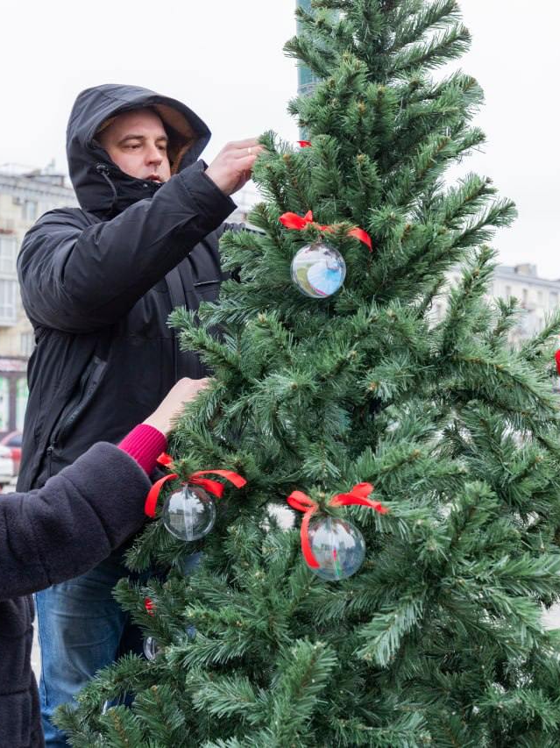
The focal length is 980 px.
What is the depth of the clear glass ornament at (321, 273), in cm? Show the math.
Endpoints: (318, 242), (318, 298)
Actual size ≈ 9.4 cm
Size in pixels = 298 − 242 = 56 px
Depth = focal length × actual size ÷ size in pixels = 980 × 9.4 ÷ 56 = 164.5 cm
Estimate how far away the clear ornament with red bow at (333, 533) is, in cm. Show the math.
Endpoints: (289, 507), (386, 507)
Actual size ≈ 14.7 cm
Size in pixels = 386 − 289 = 97 px
Depth = focal length × actual size ÷ size in pixels = 980 × 14.7 ÷ 97 = 148.5 cm
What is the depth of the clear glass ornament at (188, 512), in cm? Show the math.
Endpoints: (188, 483), (188, 542)
Actual size ≈ 10.1 cm
Size in pixels = 542 − 483 = 59 px
Depth = focal length × actual size ÷ size in pixels = 980 × 10.1 ÷ 59 = 167.8 cm
